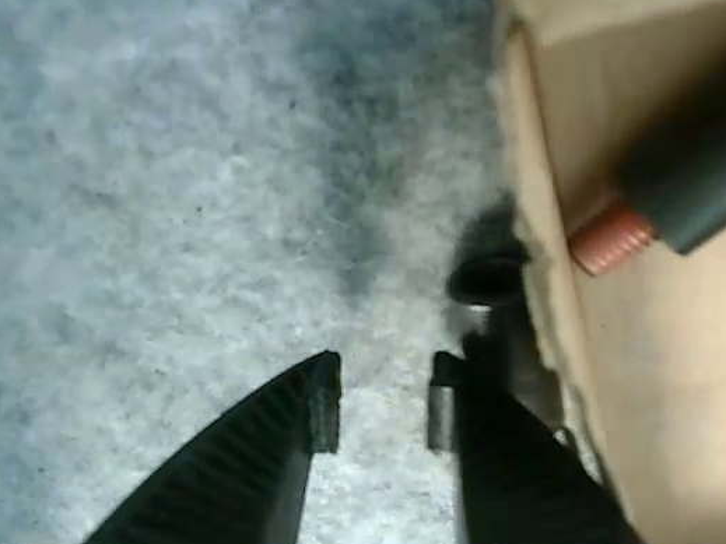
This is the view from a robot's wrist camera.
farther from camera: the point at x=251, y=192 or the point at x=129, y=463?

the point at x=129, y=463

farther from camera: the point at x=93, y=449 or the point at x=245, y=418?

the point at x=93, y=449

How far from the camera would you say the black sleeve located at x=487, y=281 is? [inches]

4.7 inches

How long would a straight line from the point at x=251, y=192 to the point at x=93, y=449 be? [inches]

3.5 inches

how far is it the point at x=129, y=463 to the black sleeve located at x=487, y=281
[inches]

4.2 inches

